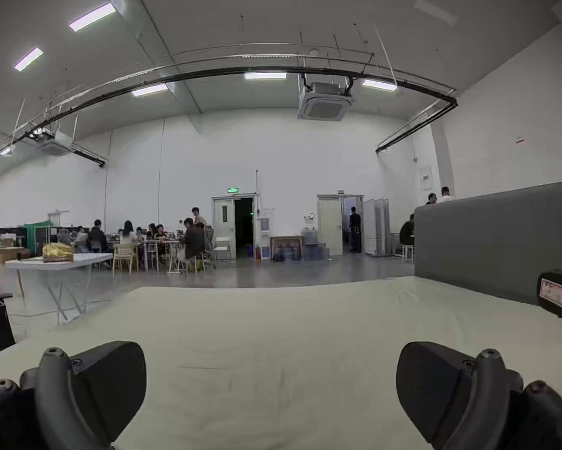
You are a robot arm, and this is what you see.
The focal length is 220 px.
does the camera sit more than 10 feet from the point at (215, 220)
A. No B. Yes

B

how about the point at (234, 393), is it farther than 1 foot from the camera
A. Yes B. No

A

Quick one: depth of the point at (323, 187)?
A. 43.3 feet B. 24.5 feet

B

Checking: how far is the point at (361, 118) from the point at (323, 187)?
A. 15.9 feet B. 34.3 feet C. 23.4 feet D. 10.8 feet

D

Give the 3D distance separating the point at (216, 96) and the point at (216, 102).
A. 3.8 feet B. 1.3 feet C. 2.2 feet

B

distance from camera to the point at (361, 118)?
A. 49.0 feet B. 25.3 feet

B

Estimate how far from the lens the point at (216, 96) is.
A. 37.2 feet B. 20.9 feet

B

